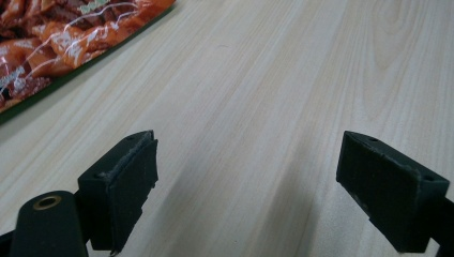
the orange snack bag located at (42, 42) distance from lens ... 0.144 m
